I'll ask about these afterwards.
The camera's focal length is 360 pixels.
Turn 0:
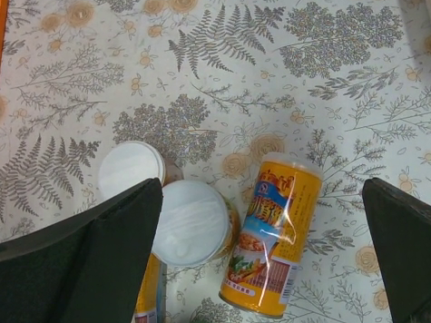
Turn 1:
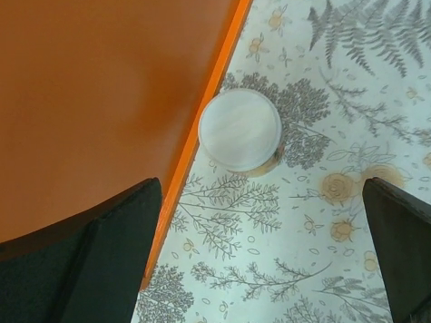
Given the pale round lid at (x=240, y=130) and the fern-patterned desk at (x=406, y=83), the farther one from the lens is the fern-patterned desk.
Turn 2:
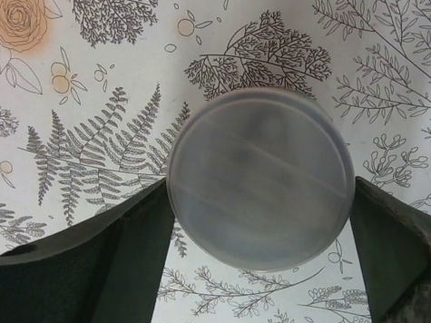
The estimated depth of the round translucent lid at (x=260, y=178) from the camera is 12.9 centimeters.
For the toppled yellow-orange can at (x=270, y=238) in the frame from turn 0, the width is 6.0 centimeters.
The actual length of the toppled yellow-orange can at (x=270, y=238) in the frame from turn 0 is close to 13.9 centimeters.
